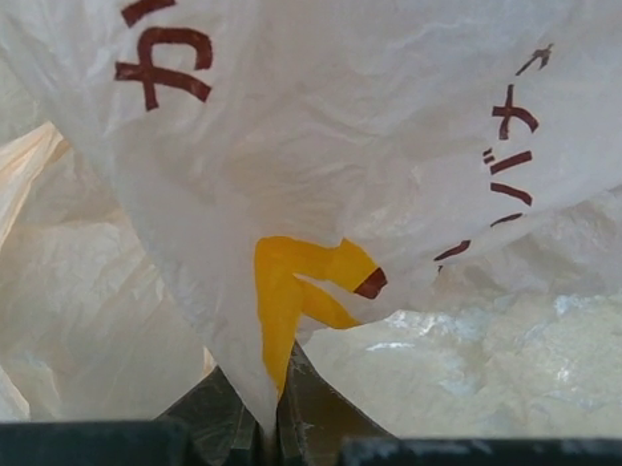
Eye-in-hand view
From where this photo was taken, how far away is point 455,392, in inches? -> 11.1
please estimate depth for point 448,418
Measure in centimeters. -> 28.5
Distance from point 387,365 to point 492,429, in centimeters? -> 5.9
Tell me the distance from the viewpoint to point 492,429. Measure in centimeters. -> 28.2
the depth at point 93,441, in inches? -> 1.3
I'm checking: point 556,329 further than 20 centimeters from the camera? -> Yes
